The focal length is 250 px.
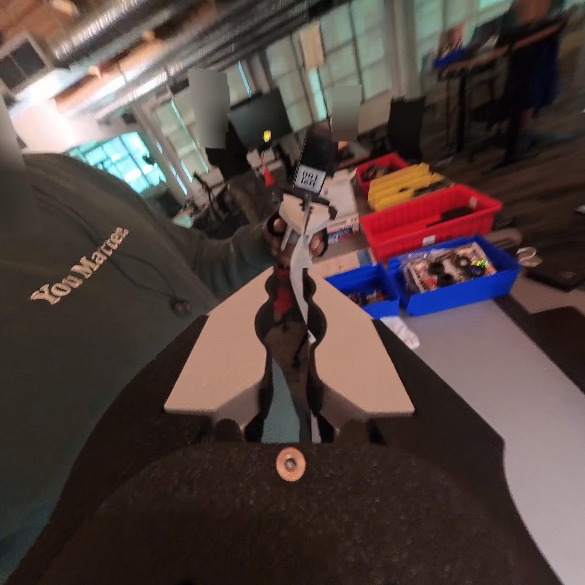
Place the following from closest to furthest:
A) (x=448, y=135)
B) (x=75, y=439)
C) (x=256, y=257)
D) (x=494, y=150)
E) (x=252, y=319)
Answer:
(x=252, y=319)
(x=75, y=439)
(x=256, y=257)
(x=494, y=150)
(x=448, y=135)

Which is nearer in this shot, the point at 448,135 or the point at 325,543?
the point at 325,543

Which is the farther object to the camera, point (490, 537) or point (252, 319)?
point (252, 319)

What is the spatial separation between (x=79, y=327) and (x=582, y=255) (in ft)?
8.035

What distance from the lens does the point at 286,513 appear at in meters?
0.043

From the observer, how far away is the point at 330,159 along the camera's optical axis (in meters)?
0.336

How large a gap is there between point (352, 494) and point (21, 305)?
273mm

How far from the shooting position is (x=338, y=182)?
4.016 feet

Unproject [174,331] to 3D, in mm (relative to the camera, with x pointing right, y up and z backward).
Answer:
(-140, -46, -291)

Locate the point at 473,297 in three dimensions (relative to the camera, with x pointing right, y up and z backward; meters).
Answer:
(0.522, -0.015, -0.708)

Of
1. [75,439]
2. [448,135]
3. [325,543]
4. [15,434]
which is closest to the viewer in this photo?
[325,543]

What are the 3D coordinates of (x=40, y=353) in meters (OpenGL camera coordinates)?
(-0.195, -0.047, -0.190)

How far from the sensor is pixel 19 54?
8.551 feet

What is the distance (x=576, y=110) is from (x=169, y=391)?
557.7 cm

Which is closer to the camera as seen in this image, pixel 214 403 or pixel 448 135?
pixel 214 403

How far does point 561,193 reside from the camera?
6.864 ft

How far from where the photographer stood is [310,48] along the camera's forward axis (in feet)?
8.708

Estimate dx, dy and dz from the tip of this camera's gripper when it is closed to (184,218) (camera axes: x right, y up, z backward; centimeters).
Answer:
(-171.4, 115.3, -374.2)

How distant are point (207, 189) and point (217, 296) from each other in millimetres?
3609

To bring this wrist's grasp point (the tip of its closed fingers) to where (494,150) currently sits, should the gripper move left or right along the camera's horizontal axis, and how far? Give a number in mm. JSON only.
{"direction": "right", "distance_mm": 2660}

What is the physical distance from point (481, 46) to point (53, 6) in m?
4.779

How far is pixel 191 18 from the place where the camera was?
4149mm

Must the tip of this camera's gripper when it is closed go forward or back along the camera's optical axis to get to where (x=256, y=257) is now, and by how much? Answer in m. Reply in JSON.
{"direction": "forward", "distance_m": 0.286}

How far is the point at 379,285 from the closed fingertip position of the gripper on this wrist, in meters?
0.831

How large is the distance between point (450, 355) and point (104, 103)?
7.260 meters

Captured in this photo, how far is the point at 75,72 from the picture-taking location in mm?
2913

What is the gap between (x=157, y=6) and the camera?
2511mm
